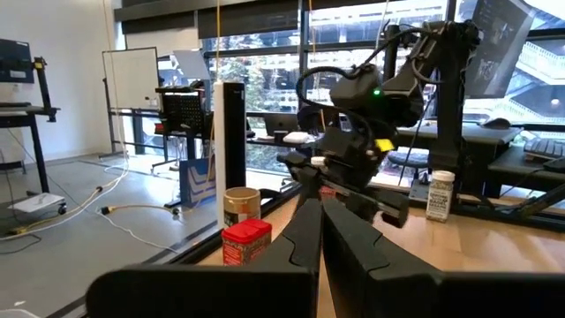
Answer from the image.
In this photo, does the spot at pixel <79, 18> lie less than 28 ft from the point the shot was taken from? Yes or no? yes
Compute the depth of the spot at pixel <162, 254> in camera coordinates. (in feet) 6.8 ft
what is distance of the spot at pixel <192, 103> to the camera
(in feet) 8.5 ft
